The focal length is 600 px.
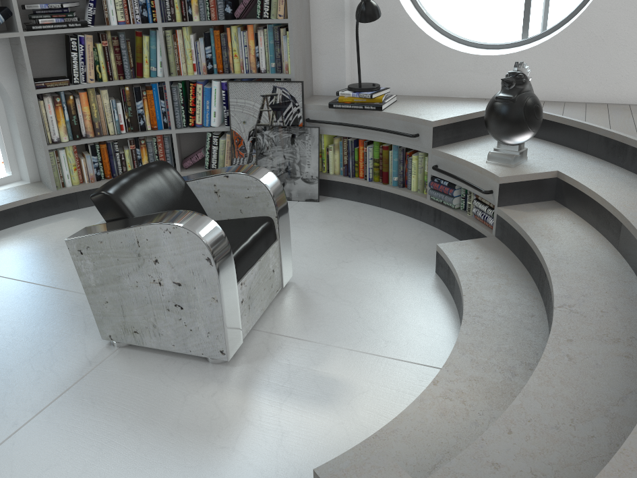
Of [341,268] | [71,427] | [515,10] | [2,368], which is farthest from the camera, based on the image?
[515,10]

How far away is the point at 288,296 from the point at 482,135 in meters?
1.79

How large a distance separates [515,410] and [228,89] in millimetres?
3280

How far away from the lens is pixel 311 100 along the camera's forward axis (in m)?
4.43

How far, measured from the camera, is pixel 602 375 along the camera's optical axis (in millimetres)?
1915

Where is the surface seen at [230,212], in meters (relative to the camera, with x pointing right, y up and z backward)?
(-0.45, 0.14, -3.07)

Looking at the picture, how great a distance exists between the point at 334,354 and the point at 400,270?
0.87m

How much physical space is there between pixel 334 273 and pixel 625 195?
153cm

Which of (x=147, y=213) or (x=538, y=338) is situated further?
(x=147, y=213)

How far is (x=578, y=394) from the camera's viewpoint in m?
1.84

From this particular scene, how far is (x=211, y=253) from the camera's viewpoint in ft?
7.81

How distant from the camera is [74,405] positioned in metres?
2.41

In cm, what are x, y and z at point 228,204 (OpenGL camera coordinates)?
(-46, 18, -306)

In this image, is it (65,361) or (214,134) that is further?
(214,134)

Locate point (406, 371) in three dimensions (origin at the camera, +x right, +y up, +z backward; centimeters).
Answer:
(37, -56, -253)

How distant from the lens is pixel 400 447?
1.90 meters

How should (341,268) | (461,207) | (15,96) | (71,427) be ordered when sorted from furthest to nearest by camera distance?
(15,96) > (461,207) > (341,268) > (71,427)

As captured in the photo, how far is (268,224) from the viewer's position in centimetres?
295

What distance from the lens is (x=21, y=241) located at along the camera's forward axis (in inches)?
155

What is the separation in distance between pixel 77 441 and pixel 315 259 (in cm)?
170

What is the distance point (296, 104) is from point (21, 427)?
2777 mm

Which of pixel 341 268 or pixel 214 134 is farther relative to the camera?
pixel 214 134

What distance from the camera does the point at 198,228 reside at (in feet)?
7.87
